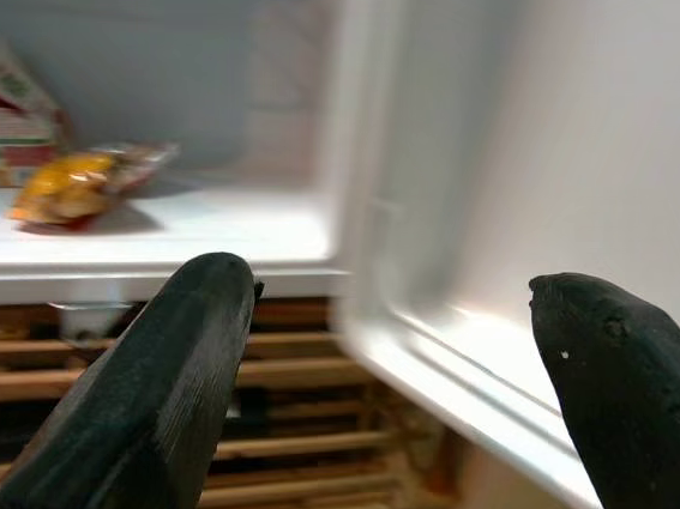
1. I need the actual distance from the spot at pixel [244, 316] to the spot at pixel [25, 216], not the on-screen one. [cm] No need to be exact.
30 cm.
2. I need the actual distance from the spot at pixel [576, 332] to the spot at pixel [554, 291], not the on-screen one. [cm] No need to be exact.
1 cm.
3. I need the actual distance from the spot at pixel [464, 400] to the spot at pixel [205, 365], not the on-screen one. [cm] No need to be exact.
14 cm.
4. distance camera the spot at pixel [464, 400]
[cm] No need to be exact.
19 cm.
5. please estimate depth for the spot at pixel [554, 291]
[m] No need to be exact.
0.09 m.
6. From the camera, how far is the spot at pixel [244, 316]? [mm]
97 mm.
